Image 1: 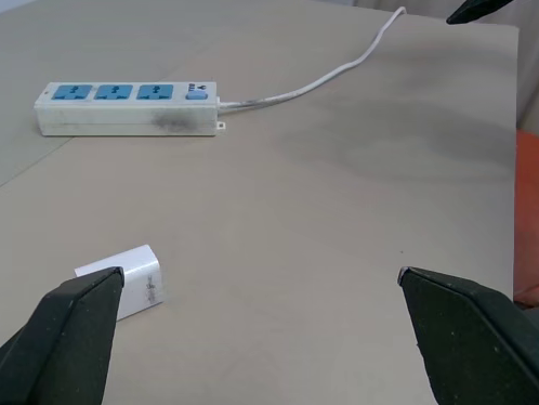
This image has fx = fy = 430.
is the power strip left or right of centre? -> Left
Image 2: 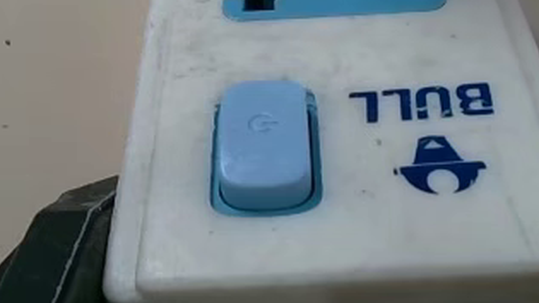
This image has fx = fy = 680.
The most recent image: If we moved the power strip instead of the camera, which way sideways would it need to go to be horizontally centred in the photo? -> Left
